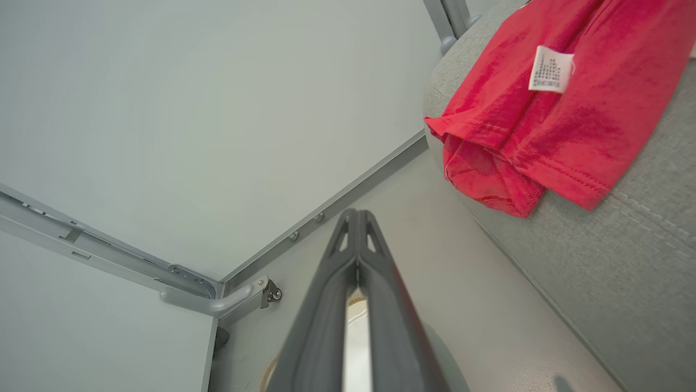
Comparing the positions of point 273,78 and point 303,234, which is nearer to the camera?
point 273,78

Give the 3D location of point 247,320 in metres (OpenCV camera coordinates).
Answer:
(-0.311, 0.391, 0.821)

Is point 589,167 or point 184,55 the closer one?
point 589,167

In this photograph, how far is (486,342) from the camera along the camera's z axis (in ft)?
1.39

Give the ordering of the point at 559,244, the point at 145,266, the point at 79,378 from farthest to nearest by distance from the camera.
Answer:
the point at 145,266 → the point at 79,378 → the point at 559,244

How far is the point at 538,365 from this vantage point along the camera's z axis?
37.0 cm

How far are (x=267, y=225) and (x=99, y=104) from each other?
0.47 m

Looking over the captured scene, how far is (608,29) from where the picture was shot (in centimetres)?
15.5

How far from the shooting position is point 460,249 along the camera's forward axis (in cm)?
54.0

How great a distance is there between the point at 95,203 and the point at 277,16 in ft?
2.04

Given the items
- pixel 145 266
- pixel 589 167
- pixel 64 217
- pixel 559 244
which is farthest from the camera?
pixel 145 266

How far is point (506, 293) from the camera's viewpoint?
44.6cm

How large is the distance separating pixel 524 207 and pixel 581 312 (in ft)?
0.36

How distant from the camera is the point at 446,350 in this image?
17.78 inches

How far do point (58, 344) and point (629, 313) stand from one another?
823 millimetres

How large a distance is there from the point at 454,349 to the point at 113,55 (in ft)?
2.63

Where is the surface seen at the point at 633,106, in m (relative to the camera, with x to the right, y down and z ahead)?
(0.163, -0.050, 0.144)

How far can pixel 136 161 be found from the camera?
603 mm

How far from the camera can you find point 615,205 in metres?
0.15

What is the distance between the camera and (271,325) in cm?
74.4

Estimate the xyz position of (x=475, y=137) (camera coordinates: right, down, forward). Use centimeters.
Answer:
(10.5, -4.7, 21.9)

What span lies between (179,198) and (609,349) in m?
0.82

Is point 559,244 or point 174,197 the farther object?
point 174,197
